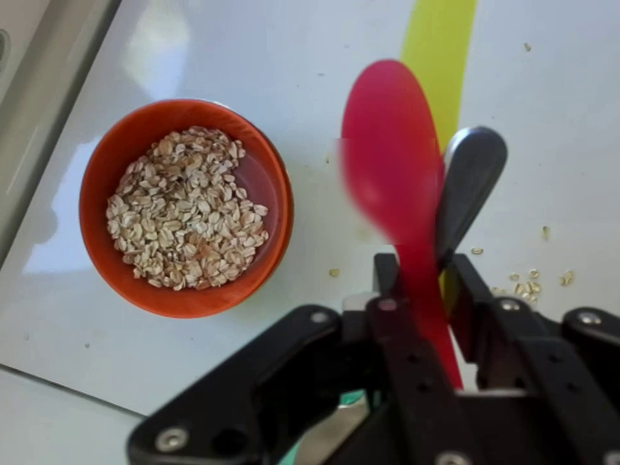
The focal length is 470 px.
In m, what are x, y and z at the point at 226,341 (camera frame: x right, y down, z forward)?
(-0.059, 0.078, 0.342)

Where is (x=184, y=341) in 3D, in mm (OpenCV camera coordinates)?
(-89, 78, 340)

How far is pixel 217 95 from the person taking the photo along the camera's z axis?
340 mm

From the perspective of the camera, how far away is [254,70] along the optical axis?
0.341 meters

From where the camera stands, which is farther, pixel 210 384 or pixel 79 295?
pixel 79 295

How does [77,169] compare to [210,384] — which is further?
[77,169]

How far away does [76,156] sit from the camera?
1.097 feet

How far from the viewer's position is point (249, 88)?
13.42 inches

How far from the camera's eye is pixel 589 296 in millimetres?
371

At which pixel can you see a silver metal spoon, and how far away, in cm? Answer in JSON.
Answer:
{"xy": [474, 174], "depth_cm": 15.4}

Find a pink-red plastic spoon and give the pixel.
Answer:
(390, 148)

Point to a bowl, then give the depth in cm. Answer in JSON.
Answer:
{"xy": [186, 206], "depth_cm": 29.9}

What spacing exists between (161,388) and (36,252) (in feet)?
0.415

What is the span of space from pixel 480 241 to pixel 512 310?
251mm

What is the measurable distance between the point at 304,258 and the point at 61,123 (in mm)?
193

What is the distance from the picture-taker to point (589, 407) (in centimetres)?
8.0

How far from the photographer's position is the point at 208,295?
11.54 inches

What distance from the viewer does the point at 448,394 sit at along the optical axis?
84mm

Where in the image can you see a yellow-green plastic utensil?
[442,58]

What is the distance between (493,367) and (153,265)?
0.224 m
